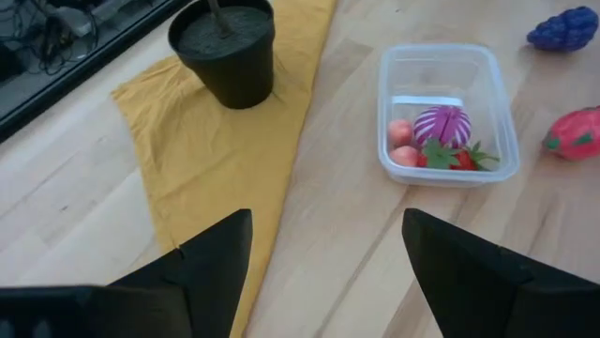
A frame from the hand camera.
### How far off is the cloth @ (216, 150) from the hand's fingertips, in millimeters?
283

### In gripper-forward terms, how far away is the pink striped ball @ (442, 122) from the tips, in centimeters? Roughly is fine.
20

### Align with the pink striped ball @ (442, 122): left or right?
right

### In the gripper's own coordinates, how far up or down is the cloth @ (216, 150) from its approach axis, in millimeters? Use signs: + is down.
45

